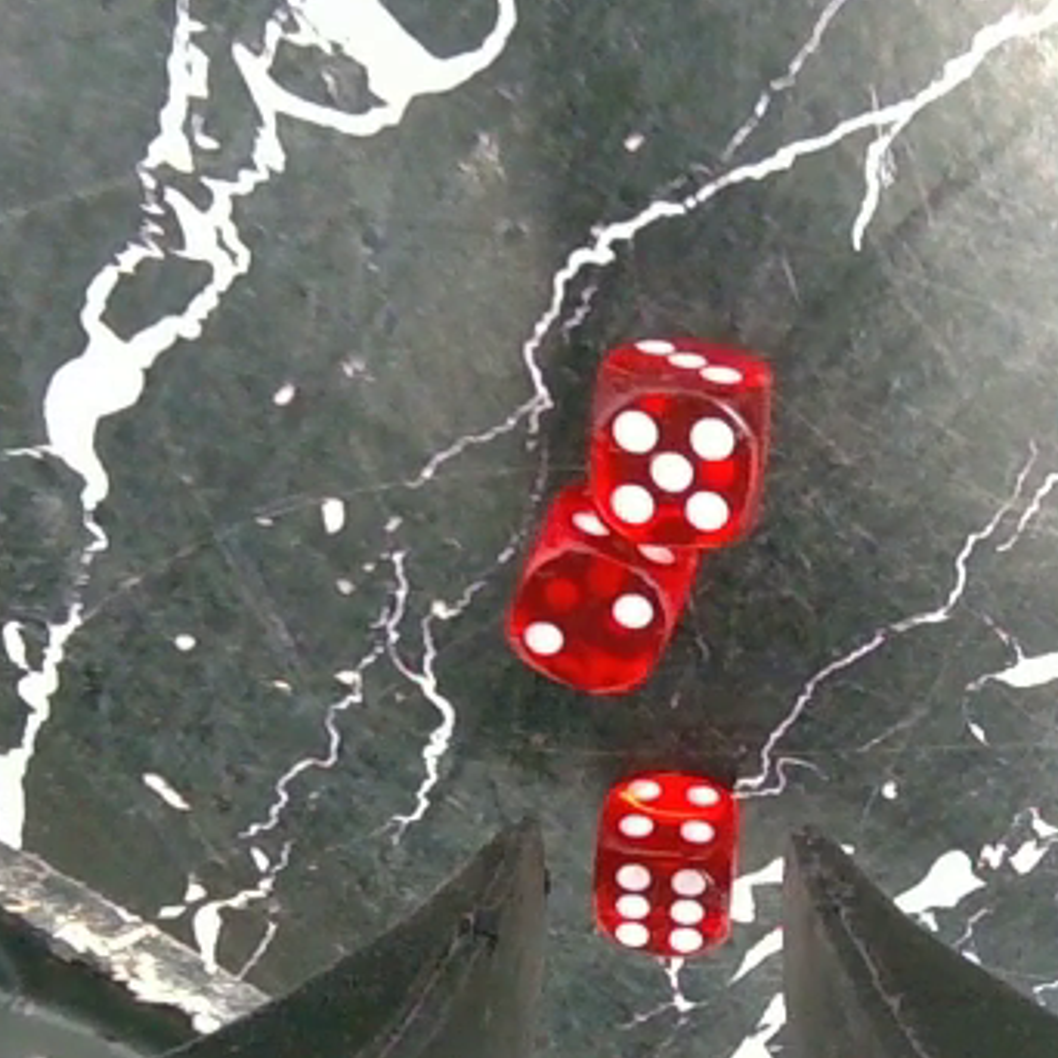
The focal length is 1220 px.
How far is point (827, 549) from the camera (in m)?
0.143
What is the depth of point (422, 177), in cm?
12.6
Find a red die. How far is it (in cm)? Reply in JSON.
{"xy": [682, 406], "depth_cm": 11.9}
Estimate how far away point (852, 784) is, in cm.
16.0
